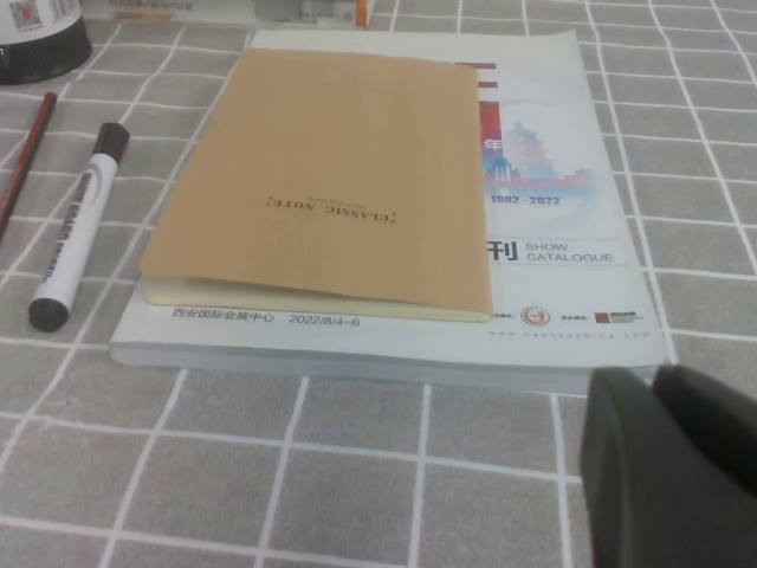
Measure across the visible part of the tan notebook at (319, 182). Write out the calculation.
True size ≈ 13.9 cm
Opposite edges: (182, 175), (481, 191)
Apparent size = sqrt((481 - 182)^2 + (191 - 175)^2) = 299 px
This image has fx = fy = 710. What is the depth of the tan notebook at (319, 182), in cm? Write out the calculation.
Distance = focal length * true size / apparent size = 710 * 13.9 / 299 = 33.0 cm
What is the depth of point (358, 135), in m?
0.36
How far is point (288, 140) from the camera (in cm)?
35.6
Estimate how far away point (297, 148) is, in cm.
35.1
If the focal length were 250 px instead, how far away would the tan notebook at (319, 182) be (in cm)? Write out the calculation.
Distance = focal length * true size / apparent size = 250 * 13.9 / 299 = 11.6 cm
